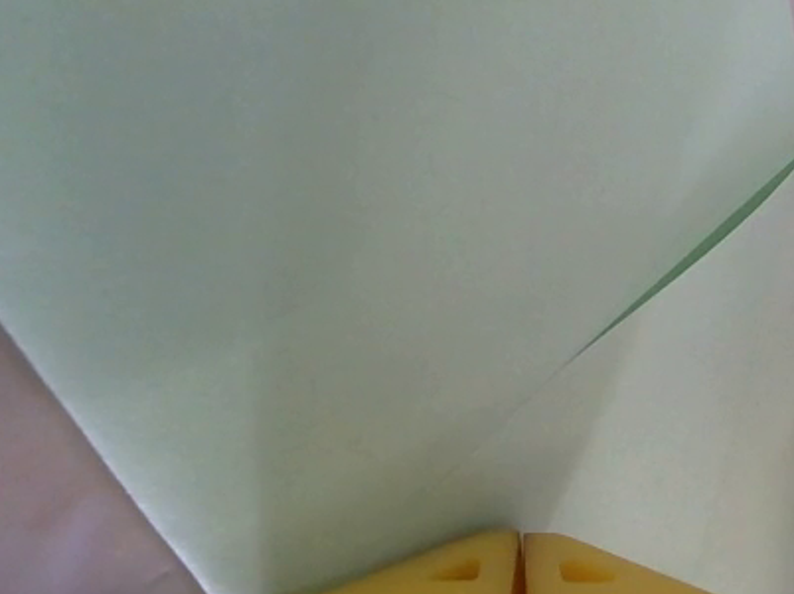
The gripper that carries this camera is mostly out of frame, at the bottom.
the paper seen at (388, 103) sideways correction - 0.5 in left.
